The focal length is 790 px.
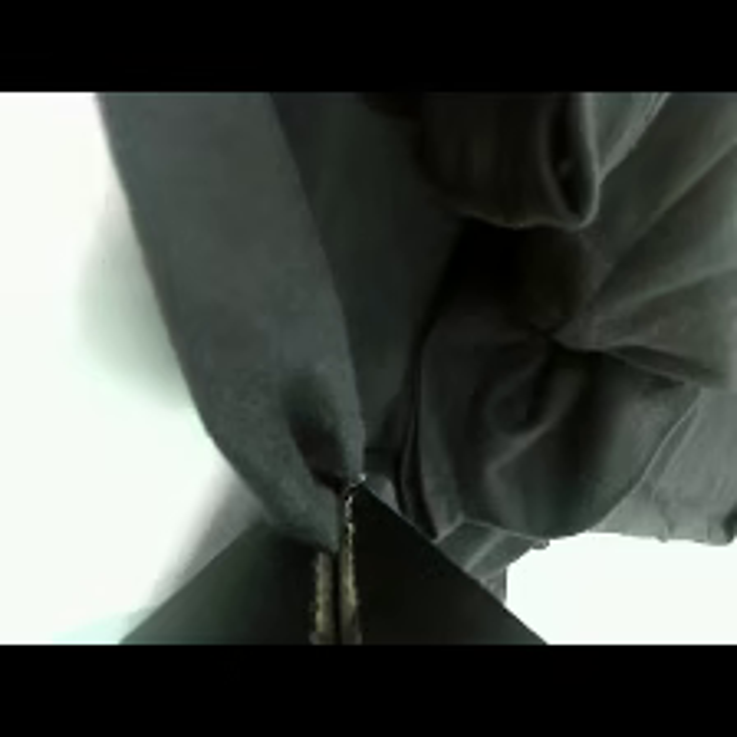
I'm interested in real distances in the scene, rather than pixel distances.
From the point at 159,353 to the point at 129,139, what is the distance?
0.048 meters

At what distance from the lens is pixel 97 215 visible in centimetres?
14.8

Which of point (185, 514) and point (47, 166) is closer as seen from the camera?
point (47, 166)

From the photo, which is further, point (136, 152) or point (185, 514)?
point (185, 514)

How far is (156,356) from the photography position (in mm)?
170

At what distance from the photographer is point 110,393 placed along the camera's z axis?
0.167 meters

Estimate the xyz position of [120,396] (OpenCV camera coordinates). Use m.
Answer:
(-0.048, 0.003, 0.169)

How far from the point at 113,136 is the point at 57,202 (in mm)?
16

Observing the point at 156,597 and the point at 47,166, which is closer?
the point at 47,166

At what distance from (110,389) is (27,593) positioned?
5.1cm

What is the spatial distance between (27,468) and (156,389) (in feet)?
0.102

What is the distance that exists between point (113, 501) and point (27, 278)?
0.059m

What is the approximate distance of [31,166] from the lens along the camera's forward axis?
0.448 ft

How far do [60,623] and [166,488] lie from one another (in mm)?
39

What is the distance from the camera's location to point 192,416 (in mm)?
185

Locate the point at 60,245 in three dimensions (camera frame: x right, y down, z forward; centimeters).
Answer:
(-5.2, -2.5, 14.6)

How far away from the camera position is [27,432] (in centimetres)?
15.8

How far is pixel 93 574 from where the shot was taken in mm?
186

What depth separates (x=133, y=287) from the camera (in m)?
0.159

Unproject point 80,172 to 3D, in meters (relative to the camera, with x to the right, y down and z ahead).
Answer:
(-0.047, -0.038, 0.143)

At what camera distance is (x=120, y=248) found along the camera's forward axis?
15.4 cm
